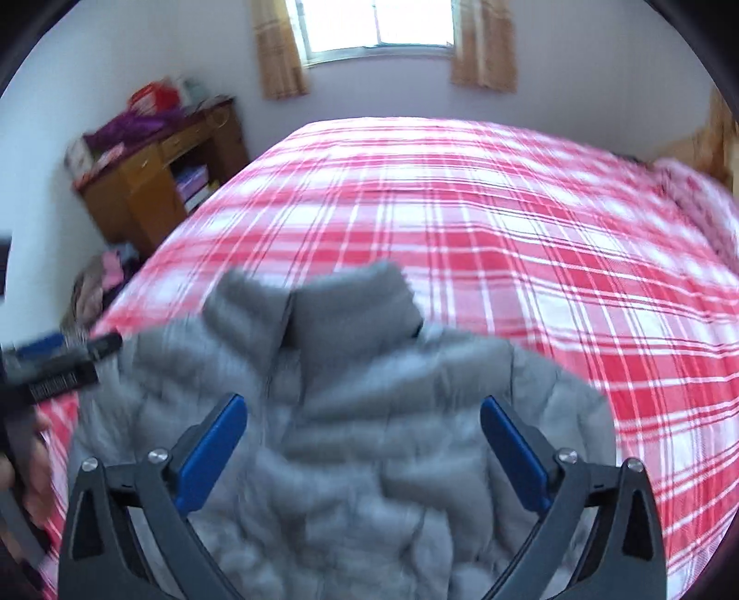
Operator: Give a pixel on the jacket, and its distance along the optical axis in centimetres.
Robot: [350, 415], 19.3 centimeters
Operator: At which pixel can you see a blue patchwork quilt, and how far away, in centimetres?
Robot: No blue patchwork quilt in this image.
